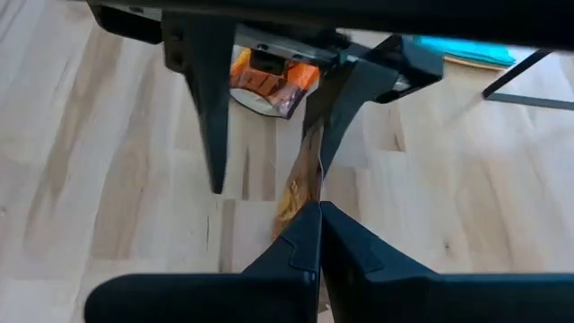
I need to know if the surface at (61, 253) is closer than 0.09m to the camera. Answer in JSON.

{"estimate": false}

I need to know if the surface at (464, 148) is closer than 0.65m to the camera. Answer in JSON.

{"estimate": true}

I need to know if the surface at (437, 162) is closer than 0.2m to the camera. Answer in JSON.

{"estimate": false}

